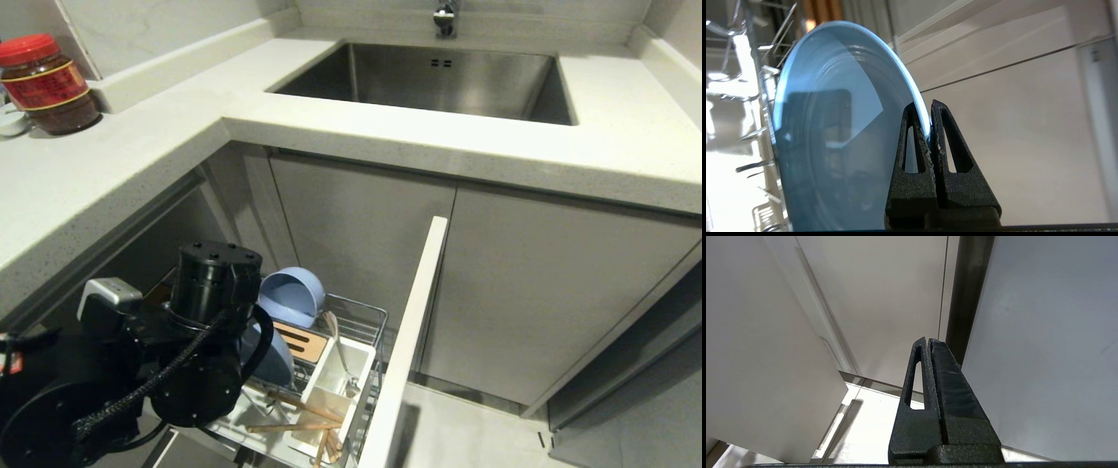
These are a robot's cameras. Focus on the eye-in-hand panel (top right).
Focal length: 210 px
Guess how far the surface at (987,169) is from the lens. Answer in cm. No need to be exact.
33
